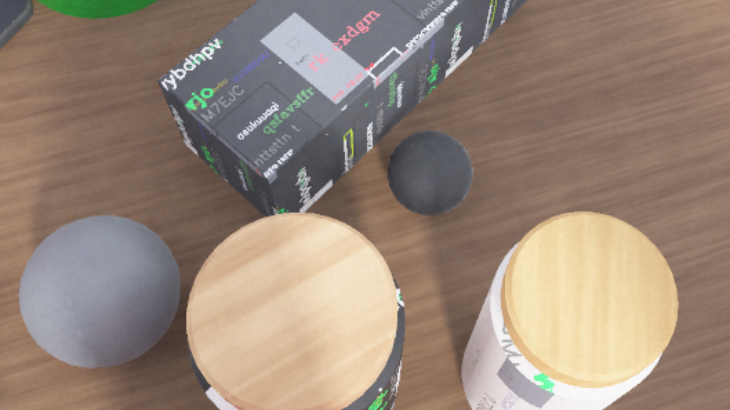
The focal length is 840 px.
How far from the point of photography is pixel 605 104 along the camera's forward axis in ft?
1.52

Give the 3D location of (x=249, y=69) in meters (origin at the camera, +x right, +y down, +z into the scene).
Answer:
(-0.054, -0.063, 0.395)

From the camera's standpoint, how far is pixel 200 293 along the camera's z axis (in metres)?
0.30

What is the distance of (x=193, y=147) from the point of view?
1.454 ft

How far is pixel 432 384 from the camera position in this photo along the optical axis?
405mm

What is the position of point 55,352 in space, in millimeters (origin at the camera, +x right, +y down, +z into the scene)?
(-129, 61, 371)

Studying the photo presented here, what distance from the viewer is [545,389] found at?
286 millimetres

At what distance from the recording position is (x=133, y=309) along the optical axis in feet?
1.20

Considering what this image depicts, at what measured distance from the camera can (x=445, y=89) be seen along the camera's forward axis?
0.47 metres

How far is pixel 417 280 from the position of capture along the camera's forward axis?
424mm
